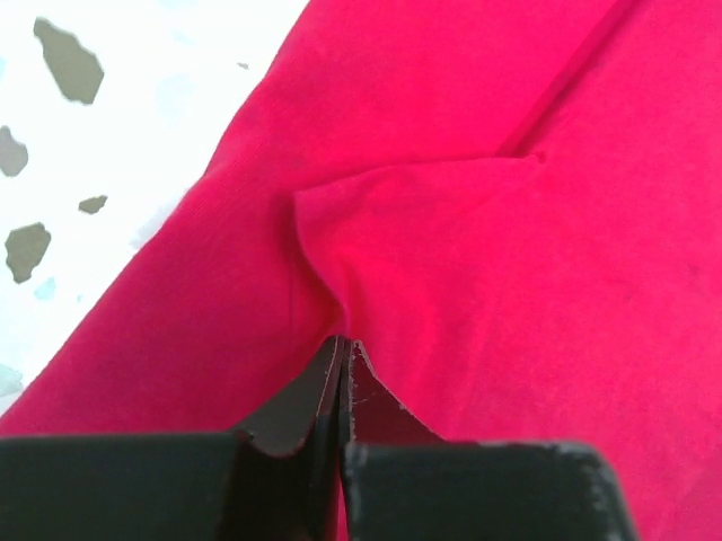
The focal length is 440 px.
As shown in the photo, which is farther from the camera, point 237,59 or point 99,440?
point 237,59

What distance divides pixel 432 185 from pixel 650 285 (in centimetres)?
13.3

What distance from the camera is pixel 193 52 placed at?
0.460 feet

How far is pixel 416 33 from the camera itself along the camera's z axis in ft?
0.522

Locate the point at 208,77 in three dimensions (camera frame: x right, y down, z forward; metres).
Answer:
(-0.052, -0.064, 0.143)

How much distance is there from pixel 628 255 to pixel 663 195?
0.034 metres

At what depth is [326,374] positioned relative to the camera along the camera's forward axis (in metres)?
0.107

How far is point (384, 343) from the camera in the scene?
6.62 inches

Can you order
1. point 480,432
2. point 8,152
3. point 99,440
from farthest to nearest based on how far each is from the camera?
point 480,432, point 8,152, point 99,440

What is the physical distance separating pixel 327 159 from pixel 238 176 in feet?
0.103

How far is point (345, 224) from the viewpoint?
0.158 metres

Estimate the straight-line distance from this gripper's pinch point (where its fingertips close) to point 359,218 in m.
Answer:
0.046

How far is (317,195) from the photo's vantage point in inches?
5.89

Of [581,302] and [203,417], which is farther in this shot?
[581,302]

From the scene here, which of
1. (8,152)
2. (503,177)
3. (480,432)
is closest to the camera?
(8,152)

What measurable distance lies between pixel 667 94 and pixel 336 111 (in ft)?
0.527

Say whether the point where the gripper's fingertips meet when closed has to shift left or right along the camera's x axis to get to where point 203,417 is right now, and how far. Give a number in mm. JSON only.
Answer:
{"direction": "left", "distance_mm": 49}

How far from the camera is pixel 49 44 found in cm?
12.8

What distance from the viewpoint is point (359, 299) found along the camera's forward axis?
16.2 centimetres

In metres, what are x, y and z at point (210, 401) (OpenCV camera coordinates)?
(-0.055, 0.044, 0.152)

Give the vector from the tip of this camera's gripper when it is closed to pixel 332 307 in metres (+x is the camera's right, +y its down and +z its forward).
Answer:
(-0.005, -0.012, 0.012)

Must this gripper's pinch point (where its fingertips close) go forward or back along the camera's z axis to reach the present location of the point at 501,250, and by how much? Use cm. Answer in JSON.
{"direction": "forward", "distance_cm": 3.6}

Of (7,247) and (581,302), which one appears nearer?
(7,247)

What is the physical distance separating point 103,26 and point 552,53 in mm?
164

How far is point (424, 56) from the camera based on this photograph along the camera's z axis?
0.161m

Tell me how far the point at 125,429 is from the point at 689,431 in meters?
0.278

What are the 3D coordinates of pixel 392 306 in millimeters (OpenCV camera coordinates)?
(9, 12, 167)
